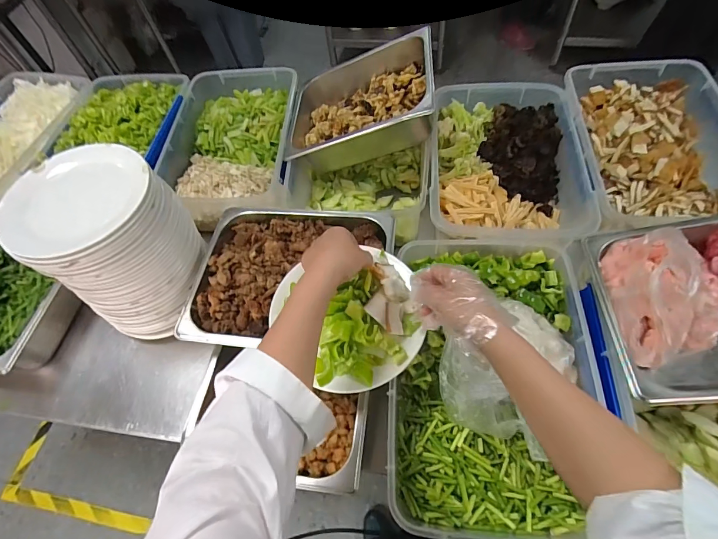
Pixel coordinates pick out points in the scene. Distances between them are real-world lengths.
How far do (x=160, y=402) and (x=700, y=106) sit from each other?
3.917ft

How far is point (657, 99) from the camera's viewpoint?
2.645 ft

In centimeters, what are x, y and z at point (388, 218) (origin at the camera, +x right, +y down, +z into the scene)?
(4.9, -8.7, 64.9)

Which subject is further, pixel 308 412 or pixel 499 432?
pixel 499 432

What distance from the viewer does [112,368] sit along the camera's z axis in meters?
0.73

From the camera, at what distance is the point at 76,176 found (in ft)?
1.95

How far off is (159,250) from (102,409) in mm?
316

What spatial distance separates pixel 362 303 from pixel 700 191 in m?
0.70

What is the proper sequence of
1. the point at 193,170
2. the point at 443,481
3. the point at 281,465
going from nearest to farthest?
the point at 281,465, the point at 443,481, the point at 193,170

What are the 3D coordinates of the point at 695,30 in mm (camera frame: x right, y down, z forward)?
(1274, -905, 1454)

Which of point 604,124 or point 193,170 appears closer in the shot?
point 604,124

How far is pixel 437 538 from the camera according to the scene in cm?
44.2

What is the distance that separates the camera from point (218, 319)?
0.59 m

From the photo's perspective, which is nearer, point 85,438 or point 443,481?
point 443,481

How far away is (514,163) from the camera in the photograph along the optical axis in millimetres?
794

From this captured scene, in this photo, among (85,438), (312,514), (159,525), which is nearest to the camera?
(159,525)

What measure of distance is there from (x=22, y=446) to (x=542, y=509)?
202.3 centimetres

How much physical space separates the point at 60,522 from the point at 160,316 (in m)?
1.32

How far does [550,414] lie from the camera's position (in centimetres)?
34.5

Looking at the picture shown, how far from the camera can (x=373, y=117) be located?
762 millimetres

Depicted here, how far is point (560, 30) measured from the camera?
2062mm

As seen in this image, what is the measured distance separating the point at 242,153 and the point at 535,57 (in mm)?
2055

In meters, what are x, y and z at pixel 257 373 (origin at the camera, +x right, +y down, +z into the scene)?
(-0.086, 0.088, 0.325)
